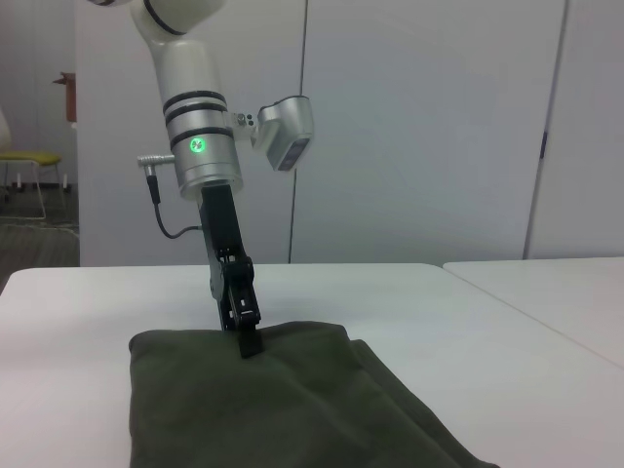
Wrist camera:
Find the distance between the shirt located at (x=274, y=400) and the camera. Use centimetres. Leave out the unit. 39.7
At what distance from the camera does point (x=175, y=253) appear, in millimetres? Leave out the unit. 1053
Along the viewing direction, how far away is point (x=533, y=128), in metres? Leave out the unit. 0.946
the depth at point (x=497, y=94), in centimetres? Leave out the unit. 93.6
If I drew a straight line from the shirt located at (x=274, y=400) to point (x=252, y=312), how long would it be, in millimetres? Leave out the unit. 90
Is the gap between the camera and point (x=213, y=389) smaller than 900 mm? Yes
